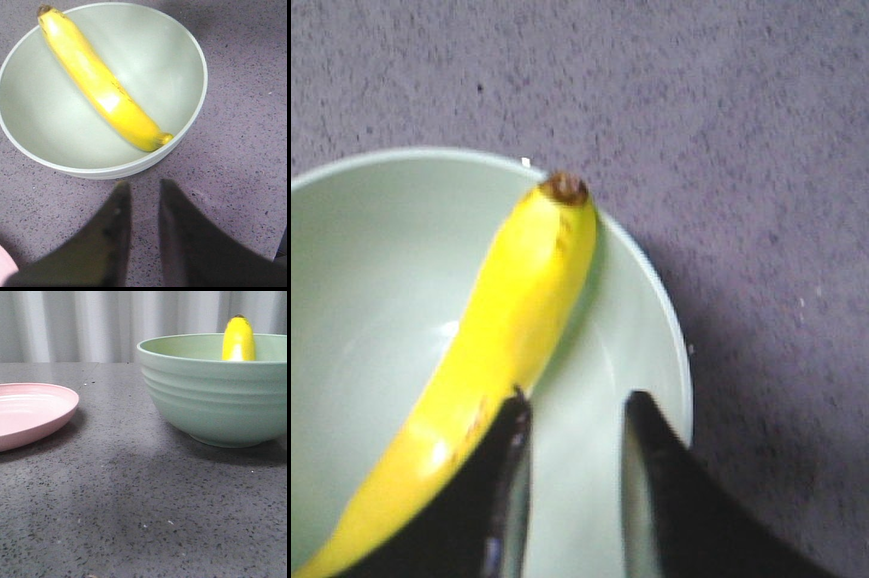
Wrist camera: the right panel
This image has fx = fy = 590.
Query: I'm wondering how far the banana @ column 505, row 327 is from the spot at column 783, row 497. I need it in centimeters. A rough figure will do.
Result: ~16 cm
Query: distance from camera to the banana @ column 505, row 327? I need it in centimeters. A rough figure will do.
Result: ~23 cm
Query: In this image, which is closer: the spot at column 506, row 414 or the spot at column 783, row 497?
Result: the spot at column 506, row 414
